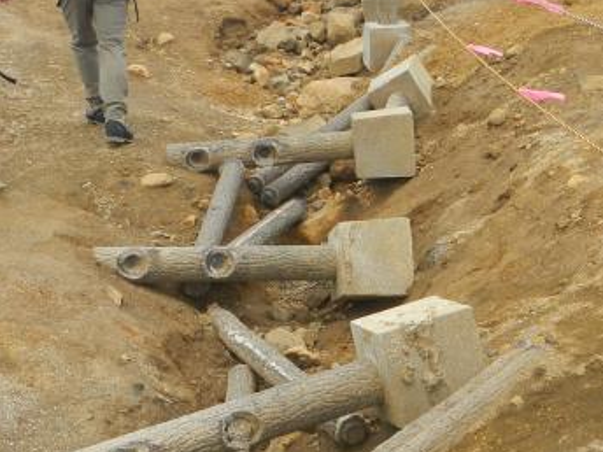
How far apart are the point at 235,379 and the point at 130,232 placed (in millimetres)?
1995

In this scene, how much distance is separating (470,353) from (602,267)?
102 centimetres

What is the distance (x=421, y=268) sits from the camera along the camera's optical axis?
7.05 metres

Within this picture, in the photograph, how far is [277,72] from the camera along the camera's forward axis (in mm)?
11717

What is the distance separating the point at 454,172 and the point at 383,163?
60 cm

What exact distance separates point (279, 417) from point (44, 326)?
1535 millimetres

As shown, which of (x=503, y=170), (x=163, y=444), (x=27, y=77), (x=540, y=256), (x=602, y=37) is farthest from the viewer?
(x=27, y=77)

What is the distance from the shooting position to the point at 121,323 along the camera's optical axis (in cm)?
627

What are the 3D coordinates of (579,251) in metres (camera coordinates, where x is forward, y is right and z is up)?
(5.98, 1.46, -0.13)

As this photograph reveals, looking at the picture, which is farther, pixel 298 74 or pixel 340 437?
pixel 298 74

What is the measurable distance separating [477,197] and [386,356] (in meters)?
2.49

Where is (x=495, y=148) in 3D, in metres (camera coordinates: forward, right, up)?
(7.84, 1.32, 0.53)

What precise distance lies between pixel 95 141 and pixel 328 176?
179 cm

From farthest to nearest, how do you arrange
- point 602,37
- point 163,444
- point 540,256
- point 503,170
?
point 602,37
point 503,170
point 540,256
point 163,444

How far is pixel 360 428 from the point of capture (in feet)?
17.7

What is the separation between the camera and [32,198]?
7.78 meters

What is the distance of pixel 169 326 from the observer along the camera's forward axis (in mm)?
6553

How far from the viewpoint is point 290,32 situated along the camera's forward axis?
40.7ft

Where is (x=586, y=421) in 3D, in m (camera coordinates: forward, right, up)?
(4.30, 1.08, -0.74)

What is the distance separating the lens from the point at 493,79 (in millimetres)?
9016

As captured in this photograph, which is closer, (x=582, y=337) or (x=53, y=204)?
(x=582, y=337)

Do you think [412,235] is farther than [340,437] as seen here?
Yes

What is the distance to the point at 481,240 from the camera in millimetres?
6791
